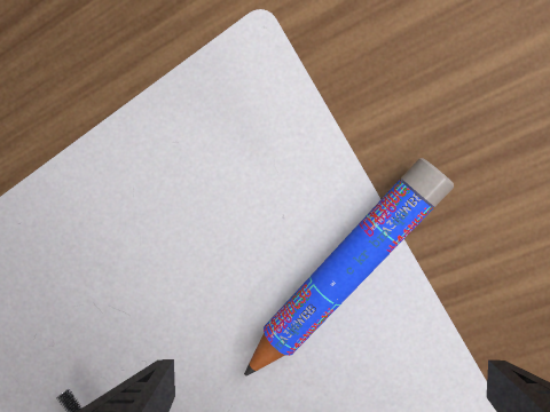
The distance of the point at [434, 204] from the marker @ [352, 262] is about 3.9 centimeters.
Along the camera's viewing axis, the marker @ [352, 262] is 17.8 centimeters out.
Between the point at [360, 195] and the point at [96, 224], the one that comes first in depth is the point at [360, 195].
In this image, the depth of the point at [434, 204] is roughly 17.2 centimeters.
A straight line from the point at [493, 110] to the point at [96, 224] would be 19.3 centimeters long.
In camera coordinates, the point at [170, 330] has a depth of 22.2 centimeters.
